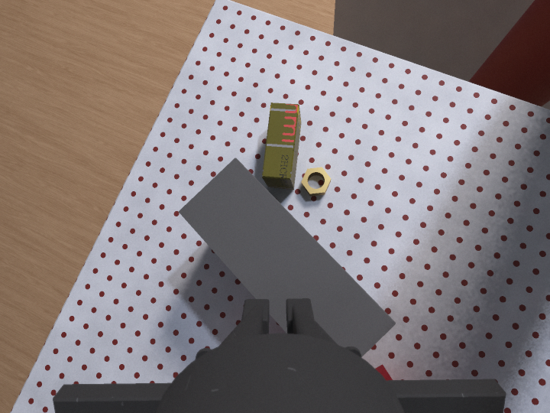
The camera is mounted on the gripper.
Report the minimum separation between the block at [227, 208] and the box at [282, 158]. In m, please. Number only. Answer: 0.006
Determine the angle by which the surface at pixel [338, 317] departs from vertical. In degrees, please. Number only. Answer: 90
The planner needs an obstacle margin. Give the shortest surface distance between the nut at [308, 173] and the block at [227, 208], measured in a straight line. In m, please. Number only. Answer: 0.024
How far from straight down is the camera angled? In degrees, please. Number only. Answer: 11
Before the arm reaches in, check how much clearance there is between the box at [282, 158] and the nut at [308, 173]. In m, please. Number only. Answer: 0.005
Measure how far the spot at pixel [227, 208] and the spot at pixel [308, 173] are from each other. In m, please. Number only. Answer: 0.096
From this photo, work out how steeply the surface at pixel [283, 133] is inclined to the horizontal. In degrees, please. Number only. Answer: 0
